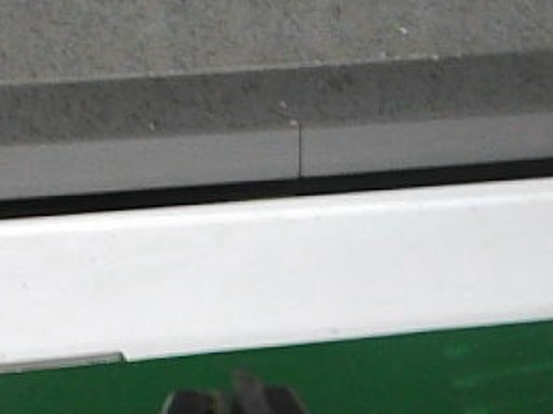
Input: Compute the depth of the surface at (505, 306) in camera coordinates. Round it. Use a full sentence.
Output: Along the camera's viewing axis, the surface at (505, 306) is 51 centimeters out.
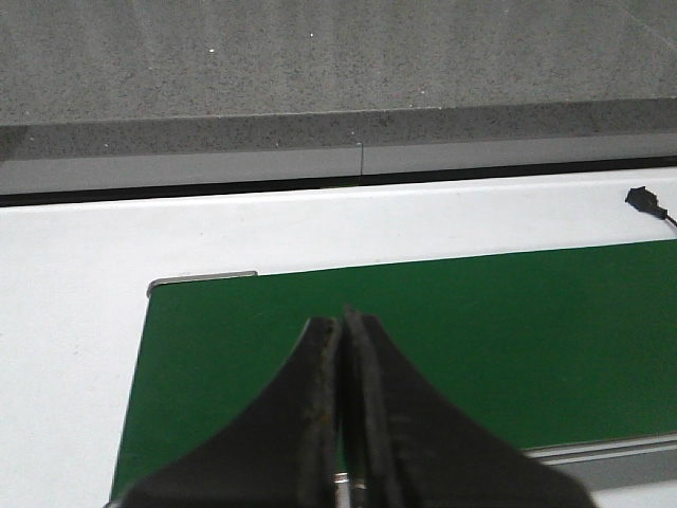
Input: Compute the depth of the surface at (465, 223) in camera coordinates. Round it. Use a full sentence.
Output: Along the camera's viewing axis, the surface at (465, 223) is 53 centimeters out.
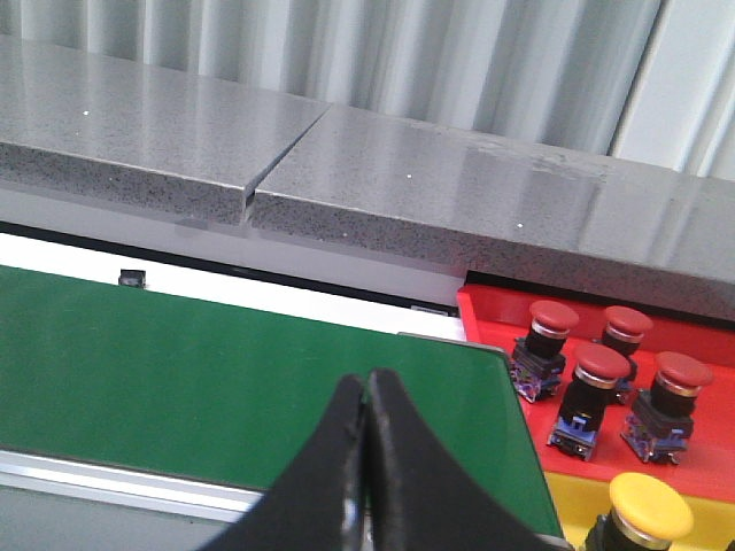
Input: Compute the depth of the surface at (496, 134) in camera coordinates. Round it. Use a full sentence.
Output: Along the camera's viewing axis, the surface at (496, 134) is 114 centimeters out.
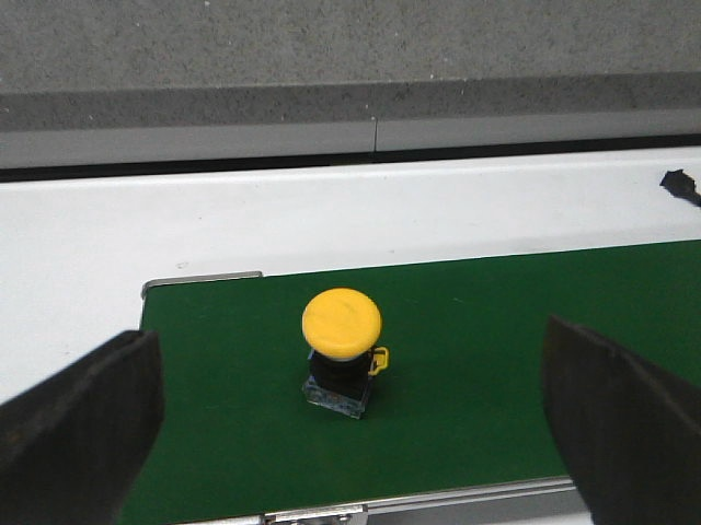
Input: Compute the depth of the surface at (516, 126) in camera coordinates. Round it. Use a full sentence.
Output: Along the camera's viewing axis, the surface at (516, 126) is 54 centimeters out.
